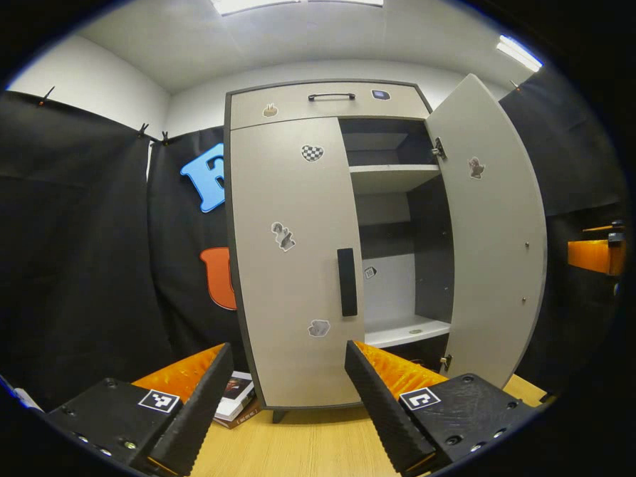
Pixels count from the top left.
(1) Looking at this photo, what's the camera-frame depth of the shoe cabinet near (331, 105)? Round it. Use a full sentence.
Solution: The shoe cabinet near (331, 105) has a depth from the camera of 14 inches.
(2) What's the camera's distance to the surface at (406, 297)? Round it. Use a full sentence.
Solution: The depth of the surface at (406, 297) is 25 inches.
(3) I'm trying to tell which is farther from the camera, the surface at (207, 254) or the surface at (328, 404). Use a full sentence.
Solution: Checking the surface at (207, 254) against the surface at (328, 404), the farther from the camera turns out to be the surface at (207, 254).
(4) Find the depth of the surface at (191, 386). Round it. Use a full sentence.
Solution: Seen from the camera, the surface at (191, 386) lies at a depth of 3 inches.
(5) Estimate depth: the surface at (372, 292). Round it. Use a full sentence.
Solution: The depth of the surface at (372, 292) is 25 inches.
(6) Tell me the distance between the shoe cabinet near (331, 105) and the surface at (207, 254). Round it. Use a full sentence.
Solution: distance from the shoe cabinet near (331, 105) to the surface at (207, 254) is roughly 33 inches
